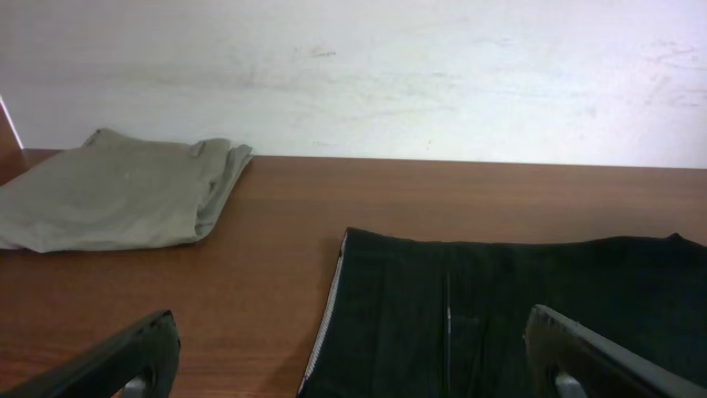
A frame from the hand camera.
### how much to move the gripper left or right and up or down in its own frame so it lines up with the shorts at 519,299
0.159 m right and 0.165 m down.

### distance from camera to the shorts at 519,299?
Roughly 0.344 m.

